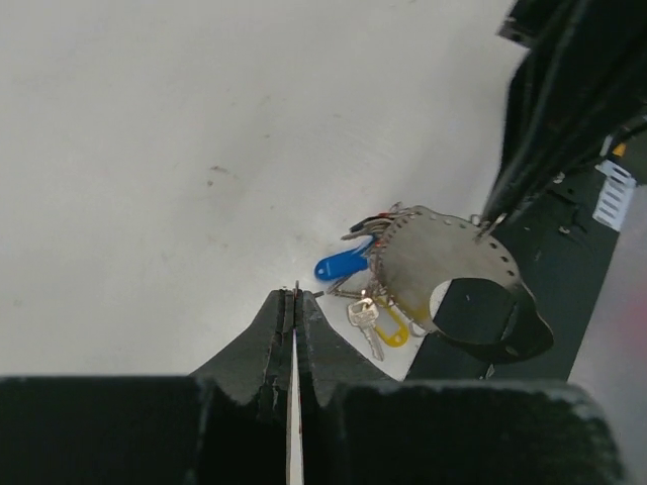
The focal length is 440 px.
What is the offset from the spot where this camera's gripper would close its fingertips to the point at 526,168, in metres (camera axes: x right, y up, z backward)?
(0.095, 0.051, -0.041)

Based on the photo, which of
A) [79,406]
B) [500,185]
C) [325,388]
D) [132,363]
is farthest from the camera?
[132,363]

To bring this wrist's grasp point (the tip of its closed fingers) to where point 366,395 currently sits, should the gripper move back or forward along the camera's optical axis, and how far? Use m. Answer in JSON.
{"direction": "back", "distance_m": 0.116}

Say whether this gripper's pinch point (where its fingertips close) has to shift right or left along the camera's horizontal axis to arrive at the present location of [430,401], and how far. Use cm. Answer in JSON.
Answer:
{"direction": "right", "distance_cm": 1.8}

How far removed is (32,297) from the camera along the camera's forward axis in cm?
35.4

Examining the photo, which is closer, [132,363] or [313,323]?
[313,323]

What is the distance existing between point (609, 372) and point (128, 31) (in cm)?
54.8

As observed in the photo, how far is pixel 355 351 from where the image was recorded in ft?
0.305

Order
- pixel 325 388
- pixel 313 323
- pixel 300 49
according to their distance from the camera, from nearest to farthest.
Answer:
1. pixel 325 388
2. pixel 313 323
3. pixel 300 49

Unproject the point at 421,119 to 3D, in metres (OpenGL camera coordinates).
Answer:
(0.095, 0.121, -0.439)

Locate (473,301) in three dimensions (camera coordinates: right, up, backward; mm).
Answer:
(132, -52, -394)

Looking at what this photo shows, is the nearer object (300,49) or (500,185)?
(500,185)

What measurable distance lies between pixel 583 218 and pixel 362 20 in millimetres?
296

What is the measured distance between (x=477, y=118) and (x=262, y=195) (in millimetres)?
229

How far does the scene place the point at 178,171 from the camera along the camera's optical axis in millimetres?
398

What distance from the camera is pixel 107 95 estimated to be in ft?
1.340

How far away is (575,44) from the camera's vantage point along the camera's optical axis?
0.157m

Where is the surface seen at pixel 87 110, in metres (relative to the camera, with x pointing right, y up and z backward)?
(-0.224, 0.125, -0.403)

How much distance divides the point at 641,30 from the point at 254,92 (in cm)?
33.5

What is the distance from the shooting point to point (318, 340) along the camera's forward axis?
0.320ft

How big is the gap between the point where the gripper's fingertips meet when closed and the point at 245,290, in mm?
235

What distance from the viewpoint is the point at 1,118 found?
0.392 meters

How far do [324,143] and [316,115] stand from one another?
0.031 m

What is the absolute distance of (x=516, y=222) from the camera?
419mm

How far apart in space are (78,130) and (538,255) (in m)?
0.442

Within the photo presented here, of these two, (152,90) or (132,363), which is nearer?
(132,363)

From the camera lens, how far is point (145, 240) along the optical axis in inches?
14.86
